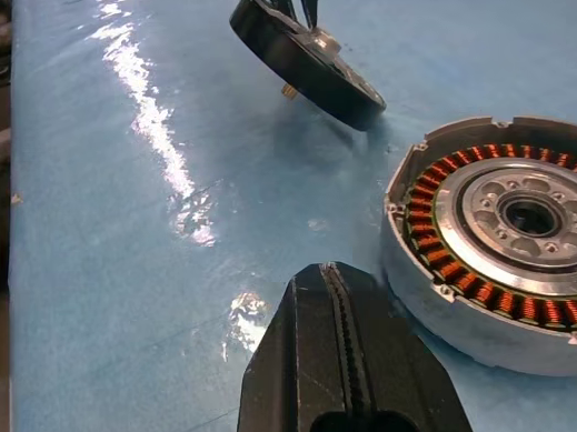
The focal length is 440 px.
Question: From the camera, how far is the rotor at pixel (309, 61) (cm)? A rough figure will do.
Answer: 19 cm

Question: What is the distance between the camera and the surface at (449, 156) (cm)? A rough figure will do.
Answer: 17 cm

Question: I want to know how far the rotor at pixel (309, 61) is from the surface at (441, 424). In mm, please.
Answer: 161 mm

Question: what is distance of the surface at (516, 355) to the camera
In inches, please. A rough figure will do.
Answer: 5 in

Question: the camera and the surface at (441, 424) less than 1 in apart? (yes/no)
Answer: no

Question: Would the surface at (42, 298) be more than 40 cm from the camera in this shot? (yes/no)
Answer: no

